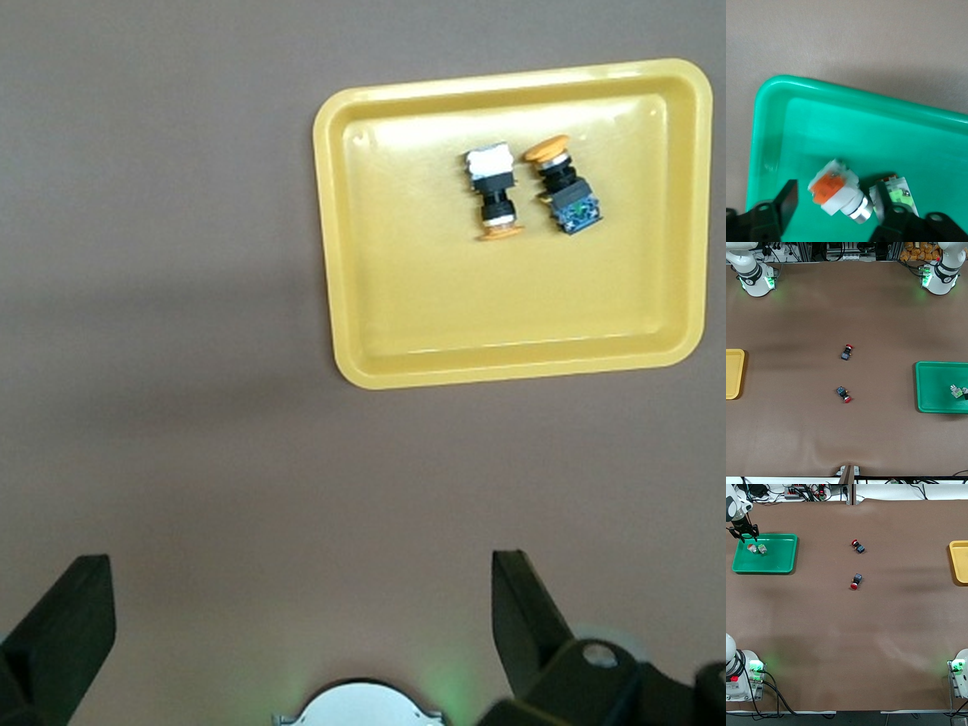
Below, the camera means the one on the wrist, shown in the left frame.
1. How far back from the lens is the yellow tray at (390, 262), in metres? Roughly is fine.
0.59m
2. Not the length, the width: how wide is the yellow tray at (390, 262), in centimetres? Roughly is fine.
33cm
